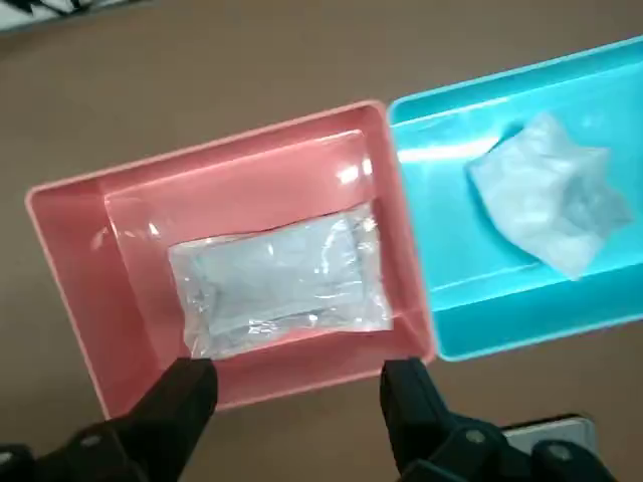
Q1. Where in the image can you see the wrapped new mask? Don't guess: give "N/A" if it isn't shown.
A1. (280, 284)

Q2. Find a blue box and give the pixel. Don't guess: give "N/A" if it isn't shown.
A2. (451, 172)

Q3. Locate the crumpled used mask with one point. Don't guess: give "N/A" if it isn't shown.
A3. (548, 205)

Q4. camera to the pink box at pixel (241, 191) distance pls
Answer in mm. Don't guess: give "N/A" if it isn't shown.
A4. 433 mm

